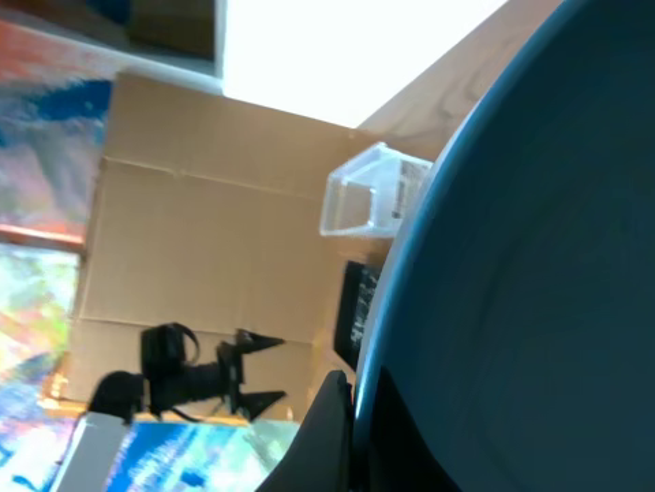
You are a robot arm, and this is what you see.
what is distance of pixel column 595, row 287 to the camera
around 11.8 cm

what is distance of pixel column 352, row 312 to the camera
around 90.6 cm

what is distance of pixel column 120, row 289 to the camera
around 109.2 cm

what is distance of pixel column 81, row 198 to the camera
around 107.5 cm

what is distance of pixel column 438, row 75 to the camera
around 72.5 cm

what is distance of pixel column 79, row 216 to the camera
around 107.6 cm

